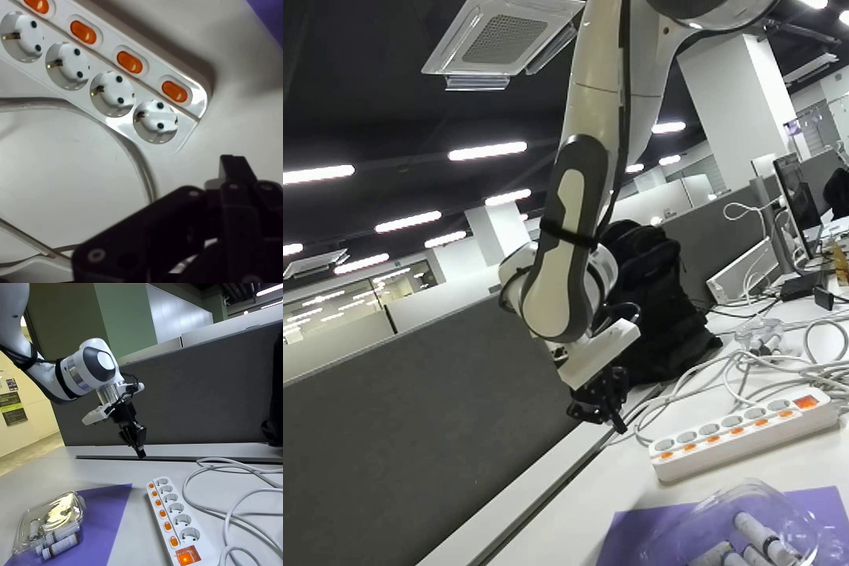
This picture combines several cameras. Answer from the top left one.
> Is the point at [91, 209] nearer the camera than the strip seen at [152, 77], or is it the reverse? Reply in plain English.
It looks like the strip seen at [152, 77] is nearer.
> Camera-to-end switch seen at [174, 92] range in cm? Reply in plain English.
It's about 23.1 cm away.
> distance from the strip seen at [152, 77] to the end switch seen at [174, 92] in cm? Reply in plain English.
They're about 2.1 cm apart.
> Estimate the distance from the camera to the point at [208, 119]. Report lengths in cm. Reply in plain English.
Looks like 26.8 cm.
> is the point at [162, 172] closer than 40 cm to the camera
Yep.
